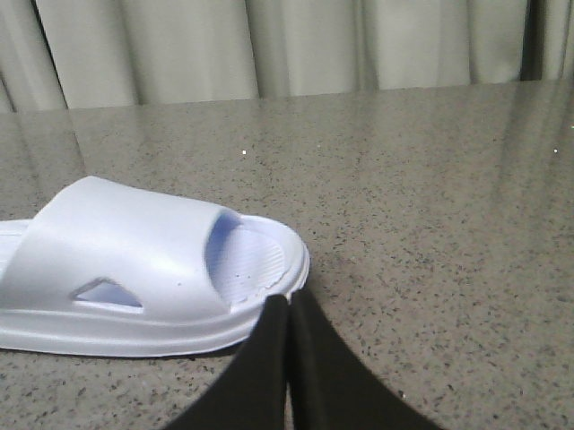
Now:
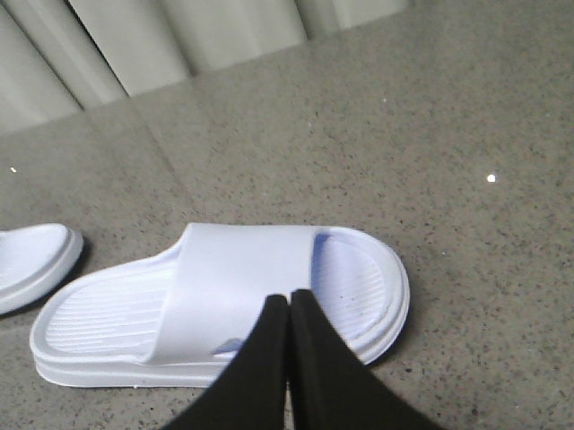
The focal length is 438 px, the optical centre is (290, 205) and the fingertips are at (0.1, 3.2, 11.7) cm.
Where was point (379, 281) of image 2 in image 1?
[280, 260]
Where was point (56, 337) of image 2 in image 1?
out of view
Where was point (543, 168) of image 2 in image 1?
[451, 209]
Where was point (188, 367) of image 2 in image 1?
[38, 318]
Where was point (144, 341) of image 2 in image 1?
out of view
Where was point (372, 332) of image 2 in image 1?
[260, 297]
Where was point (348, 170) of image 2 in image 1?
[272, 189]
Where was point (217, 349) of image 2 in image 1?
[80, 292]
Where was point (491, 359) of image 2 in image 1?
[382, 351]
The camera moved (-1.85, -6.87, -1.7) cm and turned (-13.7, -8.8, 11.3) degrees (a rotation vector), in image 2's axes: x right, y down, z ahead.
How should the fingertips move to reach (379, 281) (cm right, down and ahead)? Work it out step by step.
Same point in image 1: (280, 260)
Lens distortion: small
With the camera's turn undone = (280, 260) rotated by (13.7, 8.8, -11.3) degrees = (348, 149)
Shift in y = 149 - 281 = -132 px
Pixels from centre = 149 - 205 = -56 px
Depth = (focal length * move down - pixels from centre * move ahead) / shift = (438 * (-6.87) - (-56) * (-1.7)) / (-132) = (-3009.06 - 95.2) / (-132) = -3104.26 / (-132) = 23.5 cm
Right of the camera = (x - centre x) * depth / focal length = (379 - 290) * 23.5 / 438 = 4.8 cm
Down from the camera = (y - centre y) * depth / focal length = (281 - 205) * 23.5 / 438 = 4.1 cm
Offset = (right, down, depth) - fingertips = (4.8, 4.1, 23.5) - (0.1, 3.2, 11.7) = (4.7, 0.9, 11.8) cm
Between the fingers? no
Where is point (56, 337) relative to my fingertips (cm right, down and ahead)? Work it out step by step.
Same point in image 1: out of view, so can't triangulate
Depth: about 28.5 cm
Right of the camera: about -15.1 cm
Down from the camera: about 8.5 cm
Offset = (right, down, depth) - fingertips = (-15.1, 8.5, 28.5) - (0.1, 3.2, 11.7) = (-15.2, 5.3, 16.8) cm
Between the fingers? no
